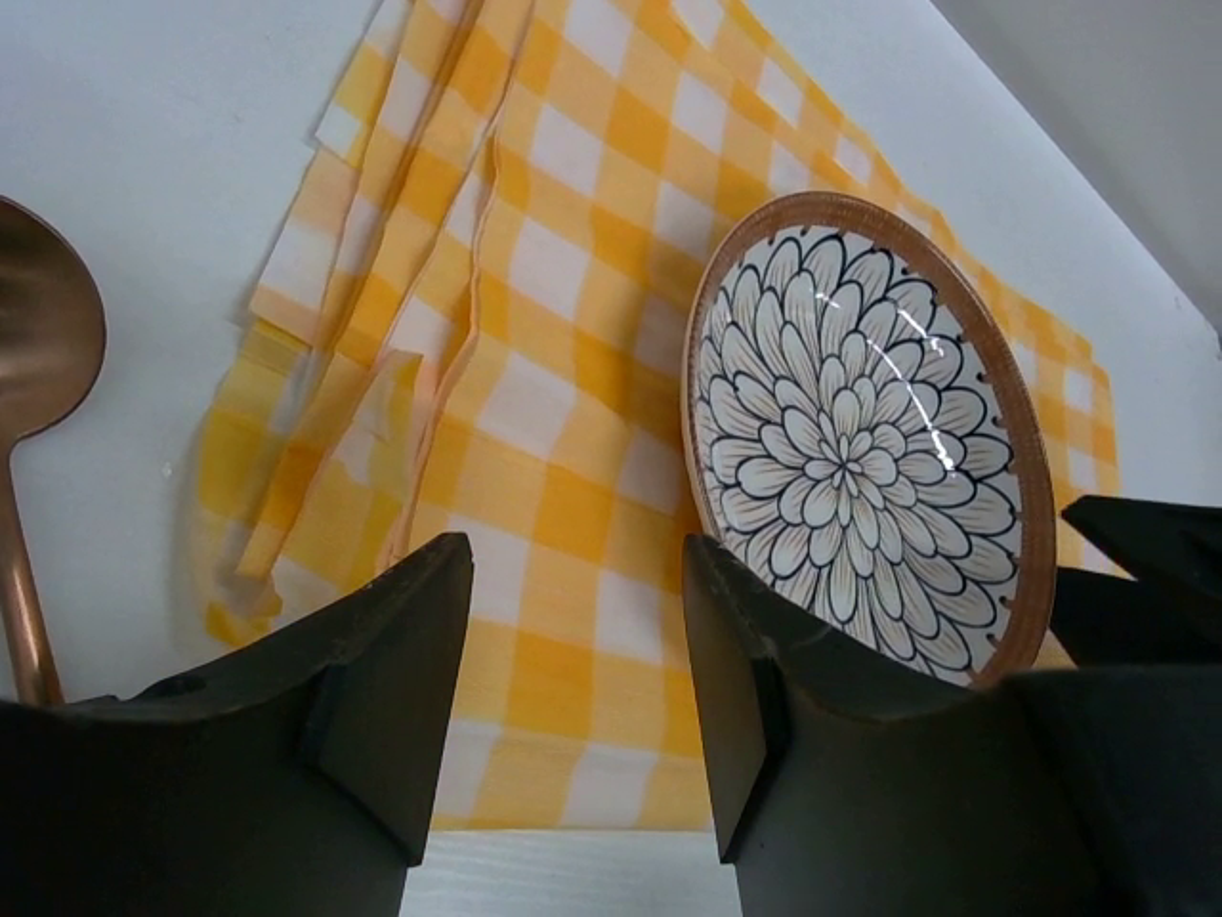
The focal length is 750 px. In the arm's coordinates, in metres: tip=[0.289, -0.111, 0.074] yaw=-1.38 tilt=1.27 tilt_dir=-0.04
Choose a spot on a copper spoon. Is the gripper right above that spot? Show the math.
Copper spoon: at (39, 344)
Where the gripper would land: (457, 590)
Gap right in the image ≈ -0.097 m
Gap up in the image ≈ 0.039 m
Image right, in the arm's axes = (cos(yaw), sin(yaw)) = (cos(-1.38), sin(-1.38)) = (0.190, -0.982)
Image up, in the arm's axes = (-sin(yaw), cos(yaw)) = (0.982, 0.190)
Move = gap right * image right + gap up * image up = -0.097 * (0.190, -0.982) + 0.039 * (0.982, 0.190) = (0.020, 0.103) m
Target = tip + move = (0.289, -0.111) + (0.020, 0.103) = (0.309, -0.008) m
Distance to move = sqrt(0.020^2 + 0.103^2) = 0.105 m
Lined up (within 0.02 m)? 0.105 >= 0.02, so no
